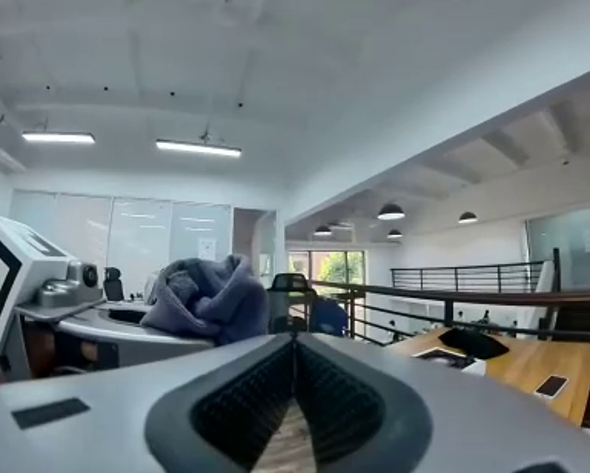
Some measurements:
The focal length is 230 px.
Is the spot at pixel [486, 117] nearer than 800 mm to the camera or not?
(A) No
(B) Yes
A
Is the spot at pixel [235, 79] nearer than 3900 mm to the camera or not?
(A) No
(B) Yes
B
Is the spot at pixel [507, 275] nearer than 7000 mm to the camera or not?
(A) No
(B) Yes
B
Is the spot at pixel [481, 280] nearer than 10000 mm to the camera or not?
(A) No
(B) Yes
B
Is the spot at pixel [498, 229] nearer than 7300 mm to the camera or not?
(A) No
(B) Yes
B
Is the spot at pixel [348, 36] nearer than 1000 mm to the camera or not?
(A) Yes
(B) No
B
